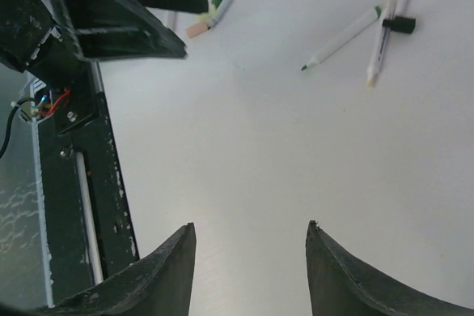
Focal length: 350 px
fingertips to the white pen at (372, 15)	36.4 cm
